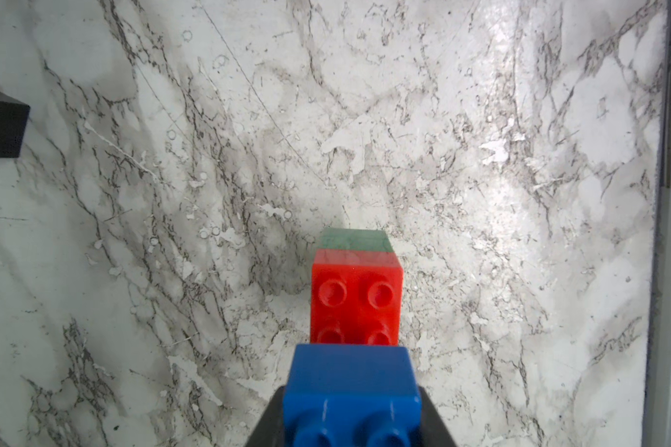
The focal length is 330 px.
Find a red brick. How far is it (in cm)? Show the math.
Pixel: (357, 294)
Opposite edges: (311, 295), (401, 298)
Apparent size = √((401 − 311)² + (298 − 295)²) = 90 px
Physical size ≈ 2.9 cm
Depth = focal length × physical size / apparent size = 330 × 2.9 / 90 = 10.6 cm
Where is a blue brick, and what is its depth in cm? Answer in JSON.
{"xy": [349, 429], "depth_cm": 7.1}
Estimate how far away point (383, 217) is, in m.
0.202
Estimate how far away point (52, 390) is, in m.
0.214
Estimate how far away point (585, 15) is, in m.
0.186
